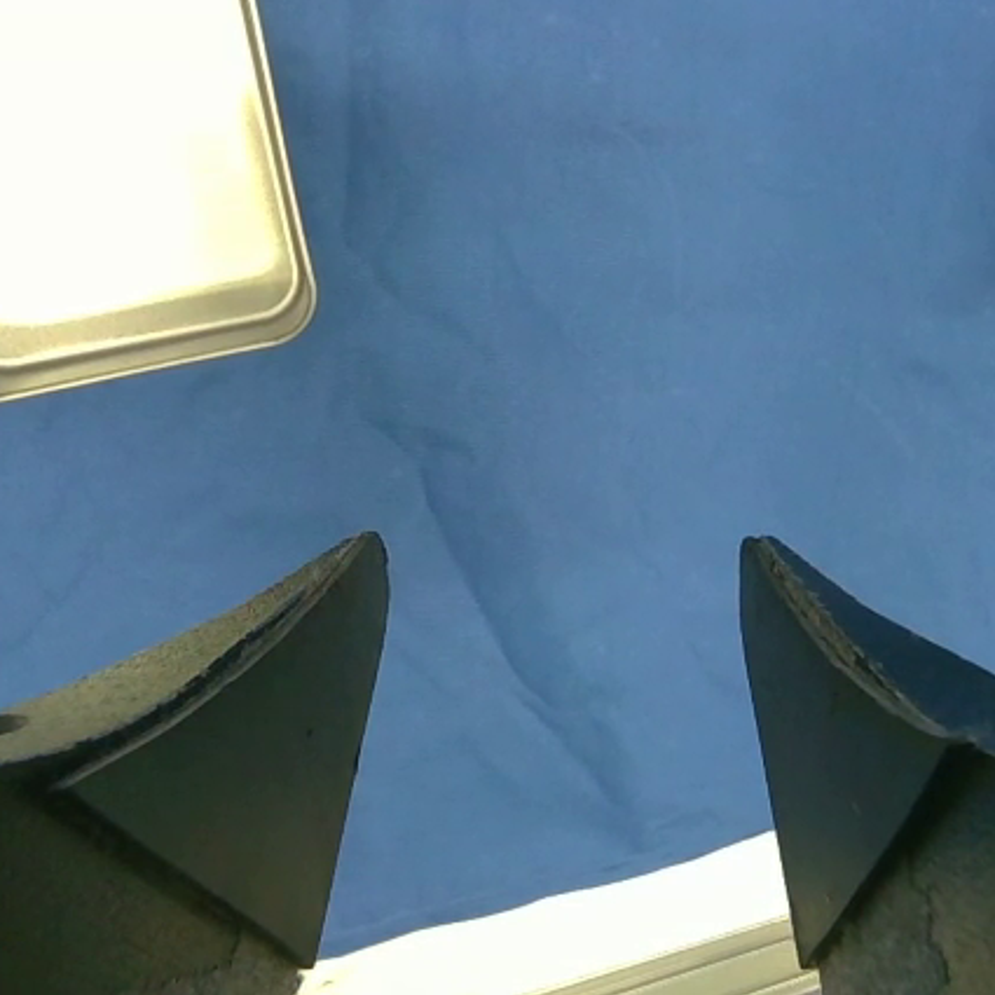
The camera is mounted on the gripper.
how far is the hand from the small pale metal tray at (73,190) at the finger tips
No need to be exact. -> Approximately 17 cm.
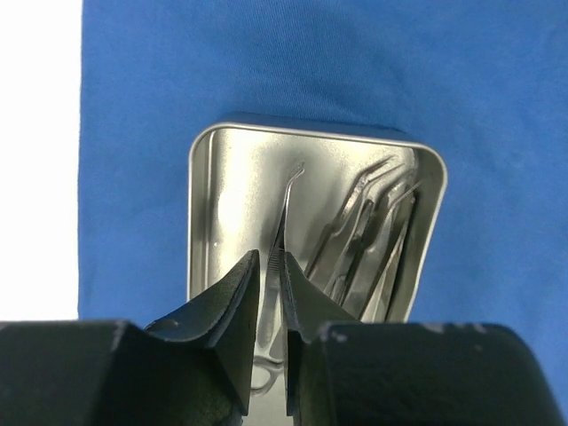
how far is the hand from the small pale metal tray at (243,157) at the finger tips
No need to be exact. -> Approximately 4 cm.
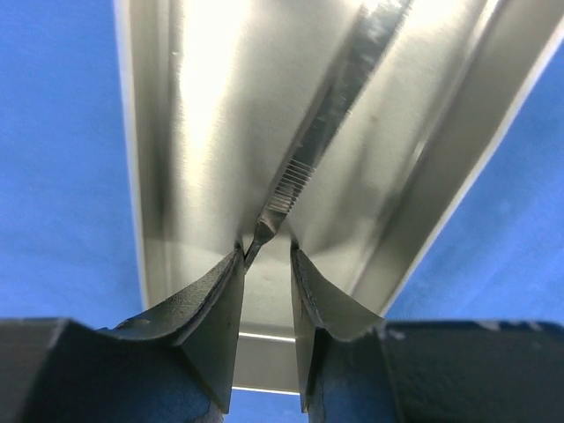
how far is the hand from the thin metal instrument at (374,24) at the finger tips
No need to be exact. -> Approximately 9 cm.
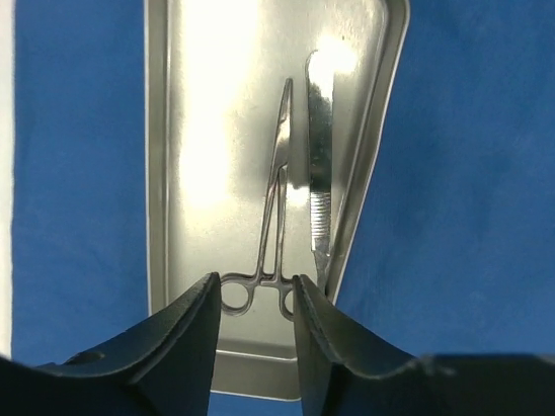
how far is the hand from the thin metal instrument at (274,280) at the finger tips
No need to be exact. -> Approximately 7 cm.
